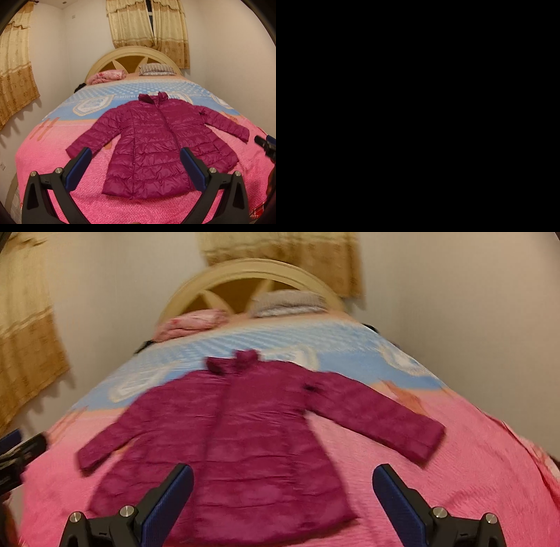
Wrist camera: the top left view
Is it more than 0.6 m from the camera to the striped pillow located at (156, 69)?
yes
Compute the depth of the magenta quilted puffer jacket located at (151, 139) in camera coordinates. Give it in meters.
About 0.367 m.
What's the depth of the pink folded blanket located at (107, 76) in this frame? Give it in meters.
It's 1.389 m away.
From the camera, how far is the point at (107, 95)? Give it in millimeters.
The camera is 912 mm from the point at (107, 95).
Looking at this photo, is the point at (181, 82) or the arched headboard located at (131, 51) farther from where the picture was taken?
The arched headboard located at (131, 51) is the more distant one.
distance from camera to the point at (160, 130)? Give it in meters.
0.407 m from the camera.
